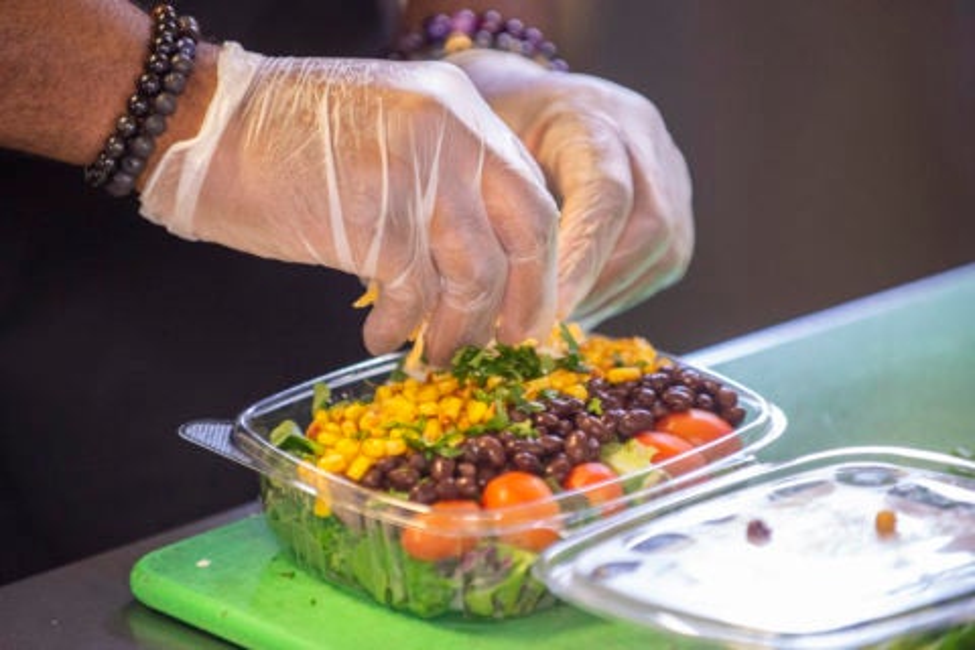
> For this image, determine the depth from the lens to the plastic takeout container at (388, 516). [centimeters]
73.2 centimeters
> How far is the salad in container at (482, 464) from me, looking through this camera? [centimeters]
74.3 centimeters
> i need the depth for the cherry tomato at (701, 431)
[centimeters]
79.2 centimeters
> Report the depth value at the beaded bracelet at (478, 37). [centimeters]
98.8 centimeters
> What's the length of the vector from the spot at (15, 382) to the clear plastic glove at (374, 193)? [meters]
0.216 meters
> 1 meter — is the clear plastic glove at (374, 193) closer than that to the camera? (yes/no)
Yes
